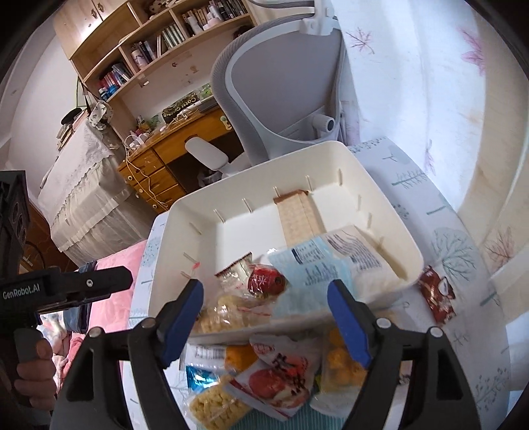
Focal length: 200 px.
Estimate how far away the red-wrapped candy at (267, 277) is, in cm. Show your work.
Actual span: about 4.1 cm
Endpoints: (264, 297), (270, 265)
Span in pixels = sqrt((270 - 264)^2 + (297 - 265)^2) = 33 px
Distance = focal length * actual span / span in pixels = 200 * 4.1 / 33 = 24.8 cm
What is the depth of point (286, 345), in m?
0.18
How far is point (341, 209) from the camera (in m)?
0.32
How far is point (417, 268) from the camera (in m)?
0.14
